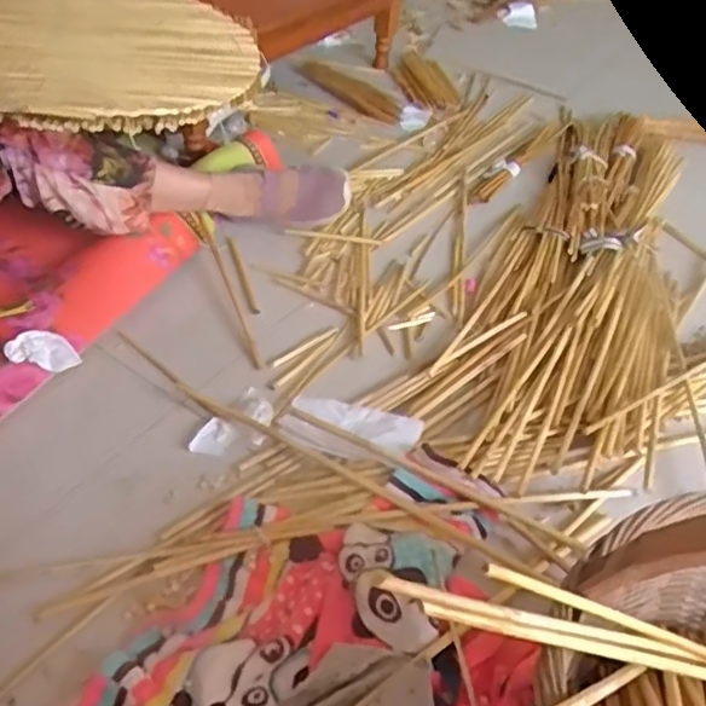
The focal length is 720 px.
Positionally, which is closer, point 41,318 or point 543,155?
point 41,318

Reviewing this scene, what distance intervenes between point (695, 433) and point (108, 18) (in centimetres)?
104.4

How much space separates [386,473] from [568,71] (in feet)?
4.669

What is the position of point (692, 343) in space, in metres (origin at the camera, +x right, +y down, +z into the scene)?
(0.530, -0.014, 1.124)

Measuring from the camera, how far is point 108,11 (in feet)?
3.663

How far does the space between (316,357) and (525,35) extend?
1.416m

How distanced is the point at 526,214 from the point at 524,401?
494 mm

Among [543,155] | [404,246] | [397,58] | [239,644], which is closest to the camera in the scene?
[239,644]

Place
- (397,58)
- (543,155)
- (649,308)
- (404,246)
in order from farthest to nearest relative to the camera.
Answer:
(397,58)
(543,155)
(404,246)
(649,308)

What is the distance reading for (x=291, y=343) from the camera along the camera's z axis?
1067 mm

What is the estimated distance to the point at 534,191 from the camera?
1386 mm

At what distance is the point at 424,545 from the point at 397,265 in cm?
53.5

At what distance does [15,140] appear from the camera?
3.191ft

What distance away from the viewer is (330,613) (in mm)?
775

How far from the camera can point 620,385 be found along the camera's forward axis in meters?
1.003

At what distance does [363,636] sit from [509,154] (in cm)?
105.8

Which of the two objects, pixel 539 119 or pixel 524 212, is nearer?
pixel 524 212

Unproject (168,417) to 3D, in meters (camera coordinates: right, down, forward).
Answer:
(-0.244, 0.085, 0.951)

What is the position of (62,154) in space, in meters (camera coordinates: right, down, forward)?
(-0.408, -0.279, 1.010)

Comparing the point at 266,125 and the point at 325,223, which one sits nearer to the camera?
the point at 325,223

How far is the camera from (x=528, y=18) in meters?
2.051

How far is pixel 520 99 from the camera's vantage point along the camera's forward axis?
168.7 centimetres

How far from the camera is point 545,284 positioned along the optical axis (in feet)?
3.843
